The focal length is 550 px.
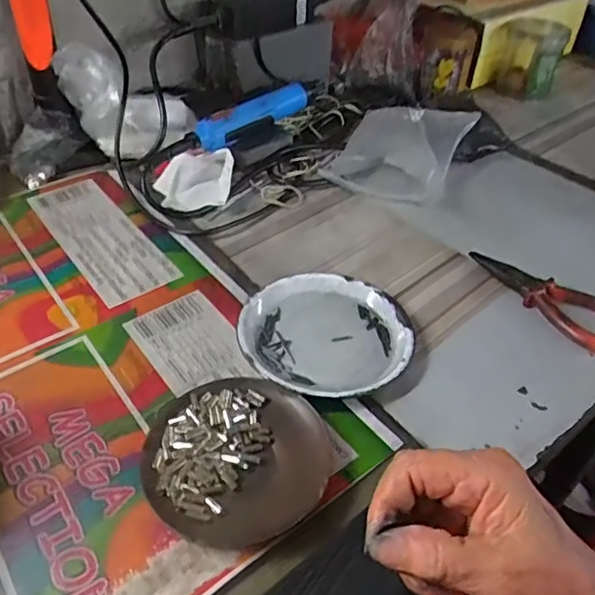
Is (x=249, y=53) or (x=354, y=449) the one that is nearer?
(x=354, y=449)

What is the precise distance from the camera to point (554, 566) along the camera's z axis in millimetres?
231

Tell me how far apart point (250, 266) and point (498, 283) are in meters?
0.23

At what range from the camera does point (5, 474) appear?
1.137 feet

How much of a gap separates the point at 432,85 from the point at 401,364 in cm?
54.9

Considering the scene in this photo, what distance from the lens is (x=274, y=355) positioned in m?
0.42

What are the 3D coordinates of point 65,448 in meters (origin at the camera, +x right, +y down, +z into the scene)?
(-0.153, 0.100, 0.362)

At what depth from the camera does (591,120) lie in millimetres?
839

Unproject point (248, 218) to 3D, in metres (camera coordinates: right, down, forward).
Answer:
(-0.051, -0.081, 0.569)

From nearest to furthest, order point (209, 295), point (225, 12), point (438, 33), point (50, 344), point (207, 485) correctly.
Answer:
point (207, 485), point (50, 344), point (209, 295), point (225, 12), point (438, 33)

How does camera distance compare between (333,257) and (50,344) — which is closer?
(50,344)

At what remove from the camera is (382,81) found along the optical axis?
2.608ft

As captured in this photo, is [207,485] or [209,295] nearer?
[207,485]

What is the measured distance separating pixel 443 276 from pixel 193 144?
302 millimetres

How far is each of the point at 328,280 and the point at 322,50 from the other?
43.3 cm

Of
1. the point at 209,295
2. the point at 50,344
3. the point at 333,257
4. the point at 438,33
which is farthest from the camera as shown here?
the point at 438,33

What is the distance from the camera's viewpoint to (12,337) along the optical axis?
432 millimetres

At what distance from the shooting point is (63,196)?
0.59 metres

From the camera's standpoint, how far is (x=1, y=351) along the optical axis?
422mm

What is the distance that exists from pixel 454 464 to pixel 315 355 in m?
0.19

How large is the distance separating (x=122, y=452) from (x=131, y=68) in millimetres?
522

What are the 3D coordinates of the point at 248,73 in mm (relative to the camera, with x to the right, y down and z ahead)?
(-63, -285, 701)

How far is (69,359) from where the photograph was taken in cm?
41.9
